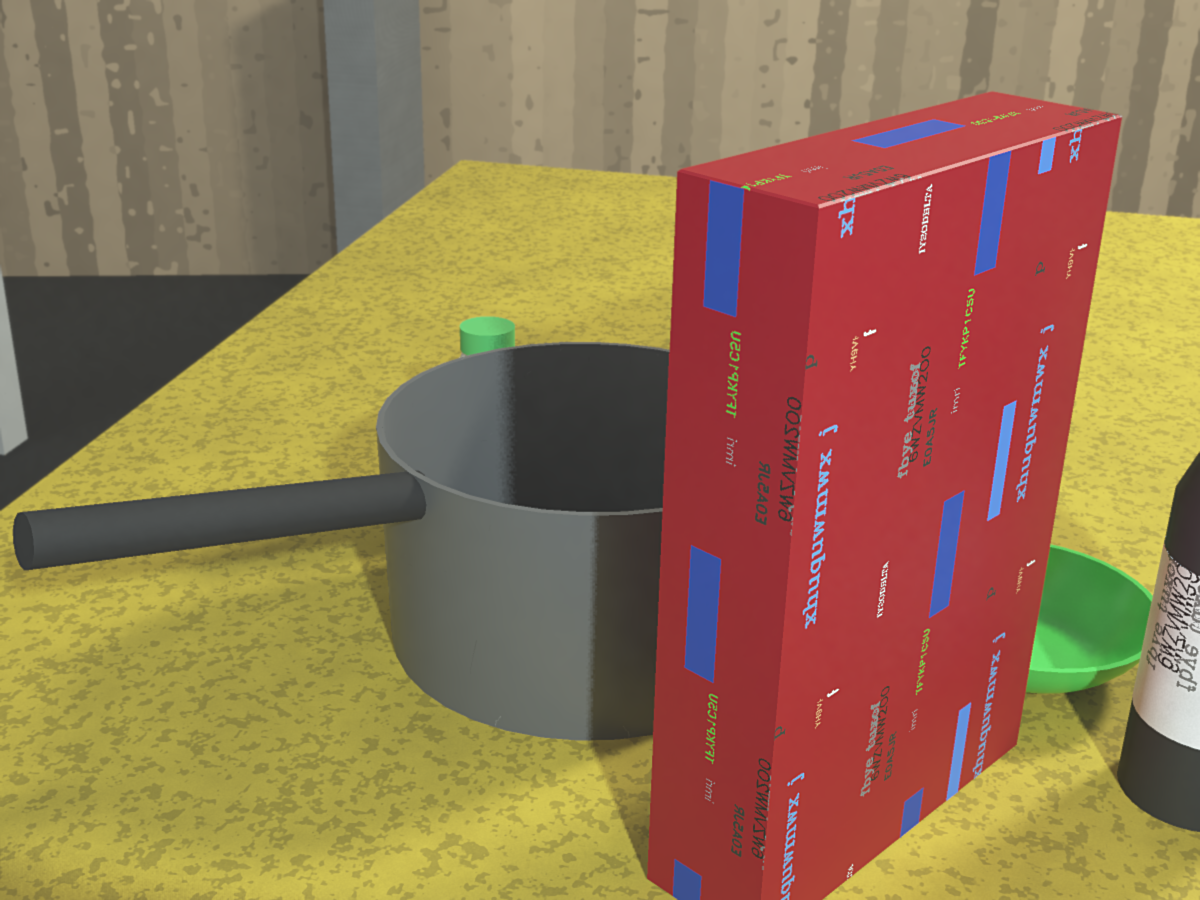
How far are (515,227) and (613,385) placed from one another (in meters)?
0.608

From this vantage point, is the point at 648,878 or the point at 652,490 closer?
the point at 648,878

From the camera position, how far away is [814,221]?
0.434 m

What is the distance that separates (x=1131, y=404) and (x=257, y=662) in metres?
0.629

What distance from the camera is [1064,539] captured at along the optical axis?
850mm

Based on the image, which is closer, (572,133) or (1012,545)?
(1012,545)

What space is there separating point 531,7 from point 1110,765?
3.079 meters

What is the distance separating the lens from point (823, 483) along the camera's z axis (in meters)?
0.482

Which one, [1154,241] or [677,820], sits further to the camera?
[1154,241]

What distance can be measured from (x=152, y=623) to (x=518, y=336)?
44.4 centimetres

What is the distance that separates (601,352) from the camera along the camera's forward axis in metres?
0.797

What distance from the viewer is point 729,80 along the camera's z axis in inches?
141.46

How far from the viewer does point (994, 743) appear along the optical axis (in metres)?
0.652

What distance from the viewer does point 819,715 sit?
0.529 metres

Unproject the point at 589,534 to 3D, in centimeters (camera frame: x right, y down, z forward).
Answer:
(-0.4, 3.5, 62.1)

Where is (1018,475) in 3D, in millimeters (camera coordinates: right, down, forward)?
(163, 10, 584)

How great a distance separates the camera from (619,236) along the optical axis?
1.362 meters
